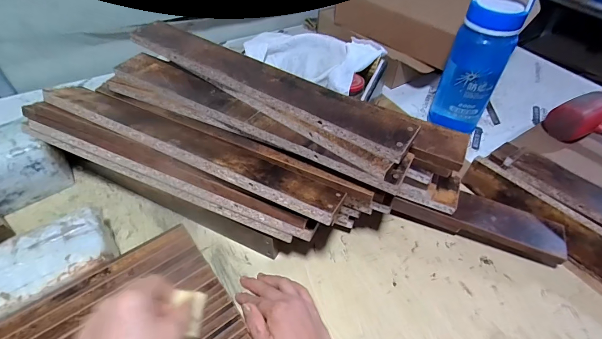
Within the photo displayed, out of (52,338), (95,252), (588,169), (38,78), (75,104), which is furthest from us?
(38,78)

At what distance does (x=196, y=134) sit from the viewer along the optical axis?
1.520 feet

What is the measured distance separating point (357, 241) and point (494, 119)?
526 millimetres

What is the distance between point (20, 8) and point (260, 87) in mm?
675

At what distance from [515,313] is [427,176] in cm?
21.4

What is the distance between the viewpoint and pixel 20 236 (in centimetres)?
44.0

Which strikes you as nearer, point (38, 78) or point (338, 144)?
point (338, 144)

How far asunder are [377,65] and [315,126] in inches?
14.46

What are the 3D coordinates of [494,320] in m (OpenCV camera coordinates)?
(0.254, 0.198, 0.433)

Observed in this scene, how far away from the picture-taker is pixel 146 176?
1.553ft

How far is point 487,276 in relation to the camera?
0.479 m

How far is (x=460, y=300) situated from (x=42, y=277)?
53.9 centimetres

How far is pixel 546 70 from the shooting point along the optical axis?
98.2cm

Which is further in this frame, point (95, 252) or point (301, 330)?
point (95, 252)

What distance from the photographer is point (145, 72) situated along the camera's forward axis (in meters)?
0.516

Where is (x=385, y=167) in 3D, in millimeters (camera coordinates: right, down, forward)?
(95, -2, 372)

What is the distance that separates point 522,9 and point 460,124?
0.235 m

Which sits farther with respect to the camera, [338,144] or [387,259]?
[387,259]

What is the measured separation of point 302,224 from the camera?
0.409m

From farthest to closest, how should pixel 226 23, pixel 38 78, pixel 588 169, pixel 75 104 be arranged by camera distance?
pixel 226 23, pixel 38 78, pixel 588 169, pixel 75 104

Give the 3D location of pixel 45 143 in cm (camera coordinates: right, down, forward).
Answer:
(-40.5, -4.1, 52.5)

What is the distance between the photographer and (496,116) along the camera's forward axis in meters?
0.806

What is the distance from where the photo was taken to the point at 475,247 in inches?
20.28
